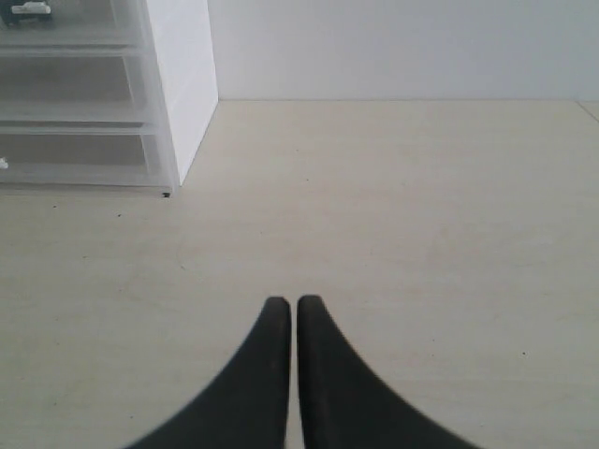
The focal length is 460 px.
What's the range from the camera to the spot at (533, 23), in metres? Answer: 0.603 metres
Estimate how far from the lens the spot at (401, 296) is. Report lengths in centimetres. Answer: 35.9 centimetres
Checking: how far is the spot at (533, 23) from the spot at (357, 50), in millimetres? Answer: 225 millimetres
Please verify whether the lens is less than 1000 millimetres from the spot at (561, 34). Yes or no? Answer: Yes
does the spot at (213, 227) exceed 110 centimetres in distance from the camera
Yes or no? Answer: No
